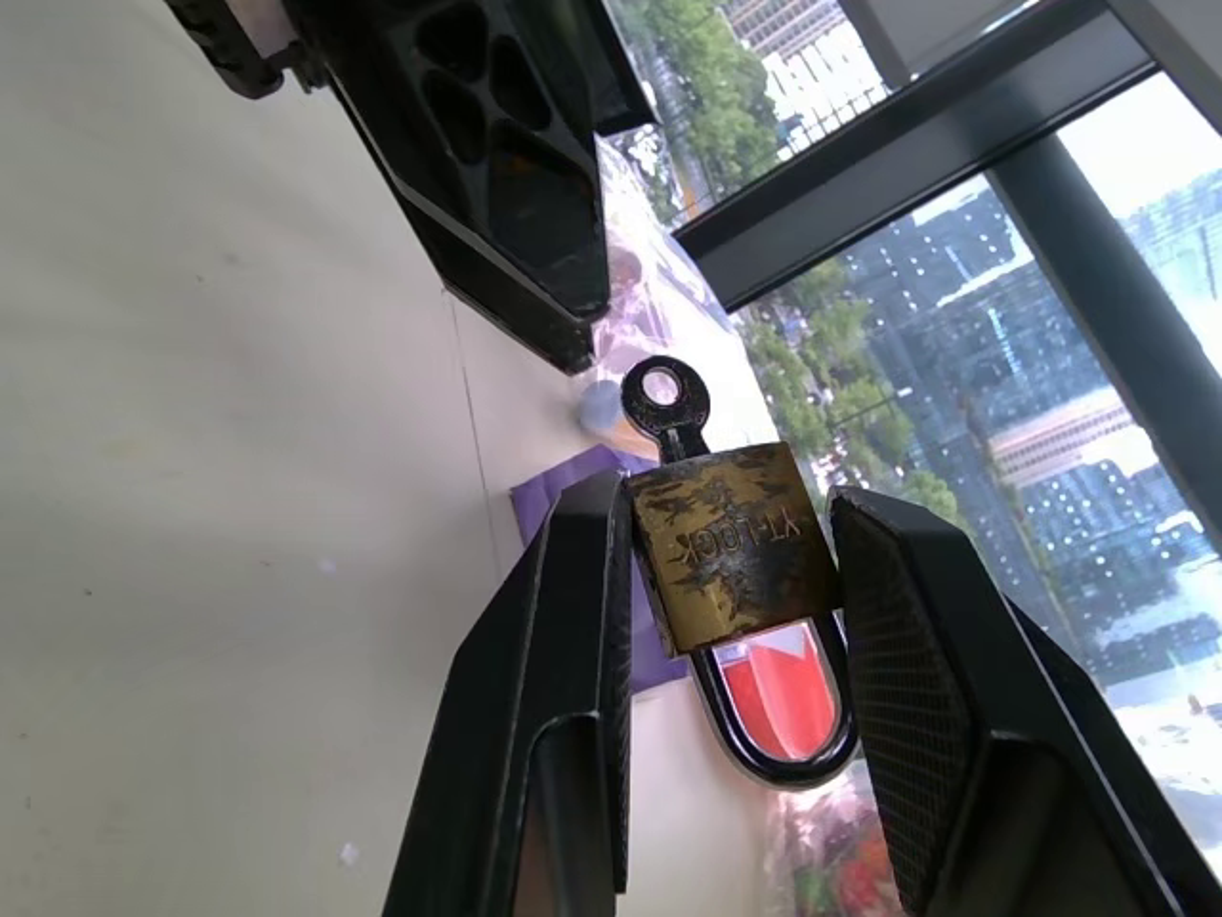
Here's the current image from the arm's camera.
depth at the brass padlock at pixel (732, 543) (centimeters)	10
